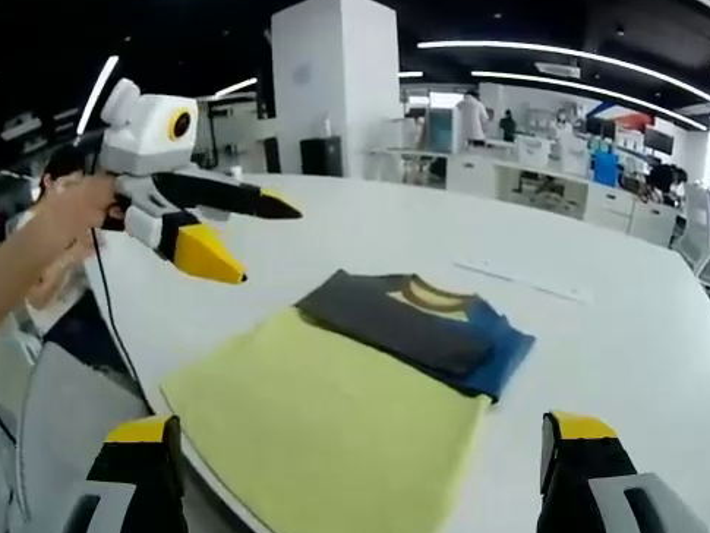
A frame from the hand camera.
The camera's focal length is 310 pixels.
Find the distance between the garment near (x=363, y=403) and the camera. Reply in plain English. -> 12.9 inches from the camera.
Is point (x=564, y=141) located more distant from the camera compared to point (x=305, y=403)? Answer yes or no. -> Yes.
Of point (x=278, y=62) and point (x=456, y=84), which lies nearer to the camera? Reply in plain English. -> Point (x=278, y=62) is nearer the lens.
Estimate how far from the lens point (x=378, y=317) is. Reply in plain English. -> Maybe 18.4 inches.
Along the viewing direction, how far away is point (x=294, y=106)? Reply in plain English. -> It's roughly 120.2 inches from the lens.
Estimate depth: point (x=458, y=491). Reply in plain English. -> Depth: 8.6 inches.
